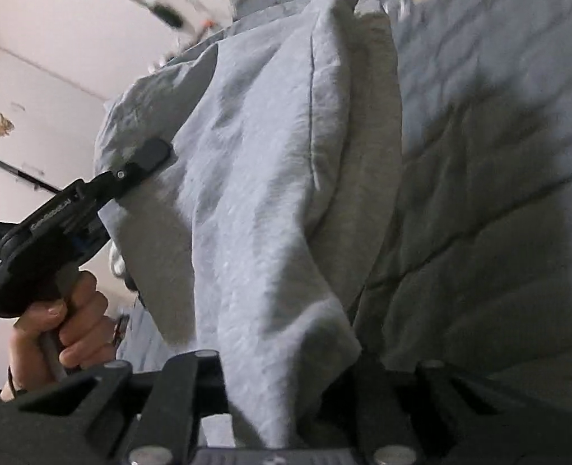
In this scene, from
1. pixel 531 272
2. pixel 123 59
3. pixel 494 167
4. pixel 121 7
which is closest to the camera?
pixel 531 272

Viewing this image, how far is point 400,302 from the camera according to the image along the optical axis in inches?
10.45

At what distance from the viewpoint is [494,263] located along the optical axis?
22.1 cm

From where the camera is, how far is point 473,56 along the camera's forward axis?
308 millimetres

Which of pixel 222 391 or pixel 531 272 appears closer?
pixel 222 391

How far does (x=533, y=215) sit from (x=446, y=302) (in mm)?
74

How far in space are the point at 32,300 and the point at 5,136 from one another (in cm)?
219.5

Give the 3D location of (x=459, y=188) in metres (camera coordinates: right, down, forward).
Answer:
(0.118, -0.030, 0.266)

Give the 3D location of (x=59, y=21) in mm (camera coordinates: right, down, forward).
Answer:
(-1258, -1191, 1866)

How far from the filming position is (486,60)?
0.967 feet

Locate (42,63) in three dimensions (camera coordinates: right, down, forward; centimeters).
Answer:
(-150.1, -105.5, 211.6)

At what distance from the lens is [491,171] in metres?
0.250

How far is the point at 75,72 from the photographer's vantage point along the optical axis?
2.189 m

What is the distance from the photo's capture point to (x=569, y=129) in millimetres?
209

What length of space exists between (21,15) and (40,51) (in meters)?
0.277

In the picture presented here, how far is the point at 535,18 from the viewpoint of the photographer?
0.262 m

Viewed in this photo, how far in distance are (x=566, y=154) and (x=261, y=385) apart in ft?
0.745

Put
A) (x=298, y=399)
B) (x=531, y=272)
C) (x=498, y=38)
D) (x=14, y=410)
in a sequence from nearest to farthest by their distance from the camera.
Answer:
1. (x=14, y=410)
2. (x=298, y=399)
3. (x=531, y=272)
4. (x=498, y=38)

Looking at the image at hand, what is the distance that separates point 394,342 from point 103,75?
8.188ft

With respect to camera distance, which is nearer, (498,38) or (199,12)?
(498,38)

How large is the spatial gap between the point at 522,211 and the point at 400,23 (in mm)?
302

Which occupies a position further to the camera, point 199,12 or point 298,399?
point 199,12

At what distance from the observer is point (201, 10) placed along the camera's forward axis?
181.3 cm
